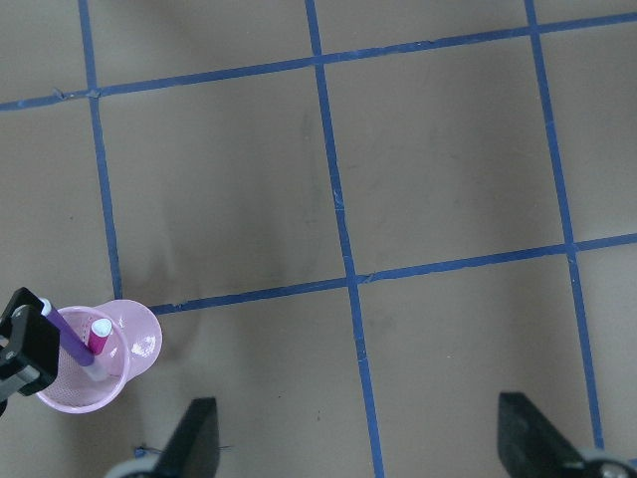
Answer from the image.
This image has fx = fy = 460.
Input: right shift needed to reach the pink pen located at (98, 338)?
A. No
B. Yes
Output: A.
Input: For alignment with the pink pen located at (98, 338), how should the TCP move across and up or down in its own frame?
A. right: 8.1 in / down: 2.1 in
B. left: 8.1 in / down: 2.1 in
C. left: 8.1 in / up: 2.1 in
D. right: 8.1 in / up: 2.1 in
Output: B.
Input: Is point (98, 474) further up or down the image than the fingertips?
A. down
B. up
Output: A.
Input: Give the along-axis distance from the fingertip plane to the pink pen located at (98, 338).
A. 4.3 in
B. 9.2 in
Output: B.
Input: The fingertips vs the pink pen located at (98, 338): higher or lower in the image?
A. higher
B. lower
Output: B.
